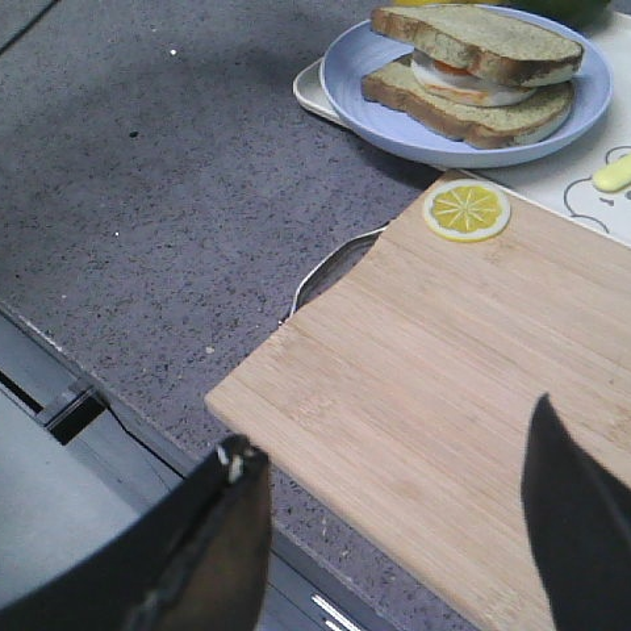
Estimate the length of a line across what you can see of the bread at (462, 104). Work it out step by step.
Real size ~ 15.8 cm
Opposite edges: (361, 86), (563, 122)
Apparent size = sqrt((563 - 361)**2 + (122 - 86)**2) = 205 px
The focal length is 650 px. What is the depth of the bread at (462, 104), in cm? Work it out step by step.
Distance from the camera = focal length * real size / apparent size = 650 * 15.8 / 205 = 50.1 cm
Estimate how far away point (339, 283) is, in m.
0.40
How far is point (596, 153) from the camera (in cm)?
48.9
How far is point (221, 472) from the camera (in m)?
0.10
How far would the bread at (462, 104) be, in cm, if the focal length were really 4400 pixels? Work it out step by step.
Distance from the camera = focal length * real size / apparent size = 4400 * 15.8 / 205 = 339.1 cm
